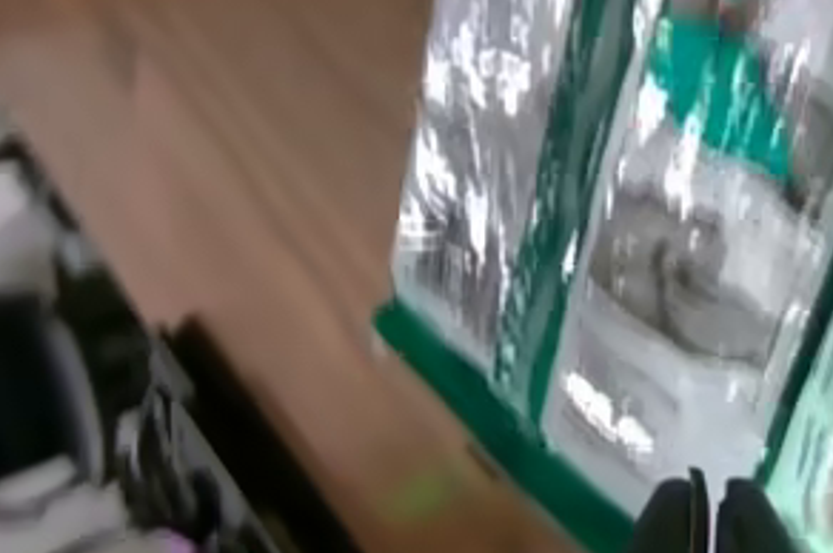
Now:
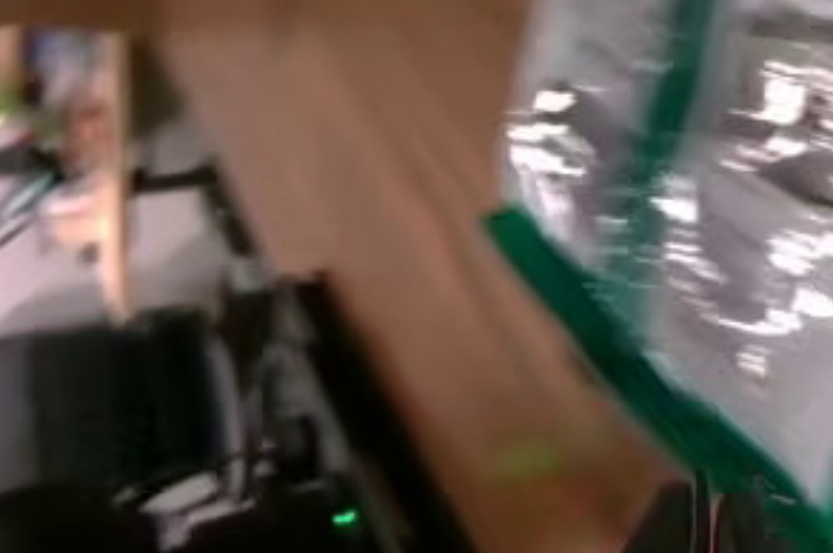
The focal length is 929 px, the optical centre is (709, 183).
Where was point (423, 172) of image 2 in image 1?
[299, 238]
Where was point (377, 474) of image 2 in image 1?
[280, 523]
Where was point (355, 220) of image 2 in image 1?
[226, 271]
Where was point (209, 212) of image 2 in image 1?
[28, 188]
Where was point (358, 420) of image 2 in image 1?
[252, 469]
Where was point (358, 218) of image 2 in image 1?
[229, 269]
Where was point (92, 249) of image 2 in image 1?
out of view
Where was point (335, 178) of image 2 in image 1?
[199, 227]
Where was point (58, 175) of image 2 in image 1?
out of view
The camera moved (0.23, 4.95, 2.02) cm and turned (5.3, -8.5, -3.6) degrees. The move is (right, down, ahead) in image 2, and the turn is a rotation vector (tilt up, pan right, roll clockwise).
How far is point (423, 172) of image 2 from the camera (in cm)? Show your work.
Match in image 1: (299, 238)
Lens distortion: small
Without the rotation = (299, 238) rotated by (-5.3, 8.5, 3.6) degrees = (447, 299)
Disparity in y = 299 − 172 = 127 px
Pixels from centre = 299 − 183 = 116 px
Depth = (focal length × move down − pixels from centre × move ahead) ÷ disparity = (929 × 4.95 − 116 × 2.02) ÷ 127 = (4598.55 − 234.32) ÷ 127 = 4364.23 ÷ 127 = 34.4 cm
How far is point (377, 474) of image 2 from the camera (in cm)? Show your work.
Match in image 1: (280, 523)
Lens distortion: small
Without the rotation = (280, 523) rotated by (-5.3, 8.5, 3.6) degrees = (403, 578)
Disparity in y = 578 − 474 = 104 px
Pixels from centre = 578 − 183 = 395 px
Depth = (focal length × move down − pixels from centre × move ahead) ÷ disparity = (929 × 4.95 − 395 × 2.02) ÷ 104 = (4598.55 − 797.9) ÷ 104 = 3800.65 ÷ 104 = 36.5 cm
